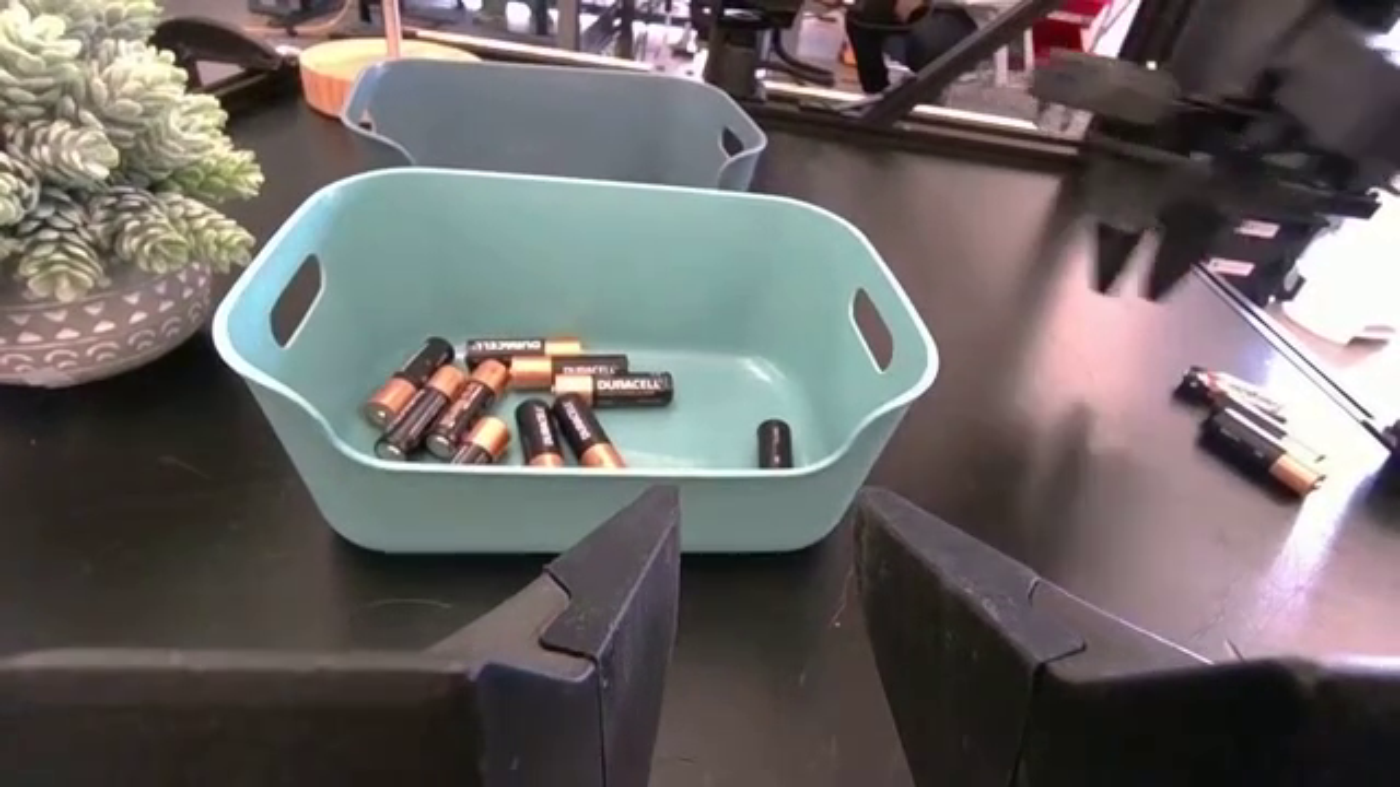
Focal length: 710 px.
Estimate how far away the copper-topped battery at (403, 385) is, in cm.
33.0
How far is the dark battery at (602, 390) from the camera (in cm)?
31.3
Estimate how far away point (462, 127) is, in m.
0.483
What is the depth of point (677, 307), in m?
0.342
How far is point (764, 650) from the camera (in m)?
0.241
